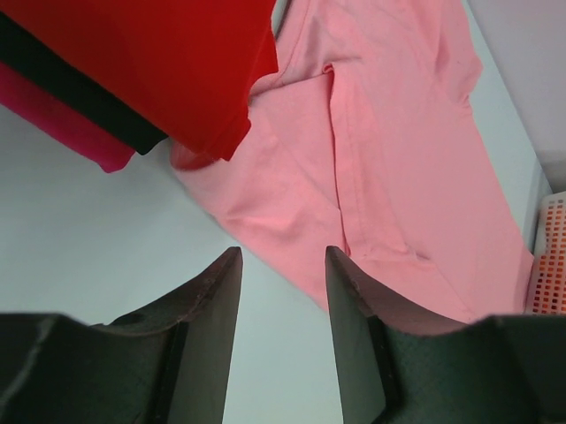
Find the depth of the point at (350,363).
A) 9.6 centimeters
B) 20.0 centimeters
A

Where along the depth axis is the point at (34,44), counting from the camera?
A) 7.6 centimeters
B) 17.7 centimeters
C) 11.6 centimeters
C

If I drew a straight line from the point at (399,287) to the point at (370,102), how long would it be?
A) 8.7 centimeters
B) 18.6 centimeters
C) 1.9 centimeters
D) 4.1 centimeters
B

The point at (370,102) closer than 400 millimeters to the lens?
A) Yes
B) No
A

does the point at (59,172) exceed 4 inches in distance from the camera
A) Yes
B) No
A

